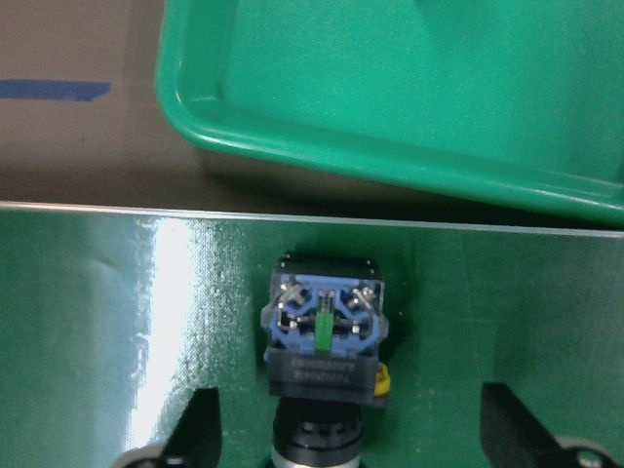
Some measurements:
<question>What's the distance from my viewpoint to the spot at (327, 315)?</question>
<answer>Maybe 145 millimetres.</answer>
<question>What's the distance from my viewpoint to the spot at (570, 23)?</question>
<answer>Maybe 208 millimetres.</answer>
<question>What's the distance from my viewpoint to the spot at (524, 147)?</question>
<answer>Maybe 215 millimetres.</answer>
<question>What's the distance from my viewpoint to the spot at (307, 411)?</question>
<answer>Maybe 143 millimetres.</answer>
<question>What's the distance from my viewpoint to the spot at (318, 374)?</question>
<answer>Maybe 145 millimetres.</answer>
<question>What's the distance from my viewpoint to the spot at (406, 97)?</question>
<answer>Maybe 216 millimetres.</answer>
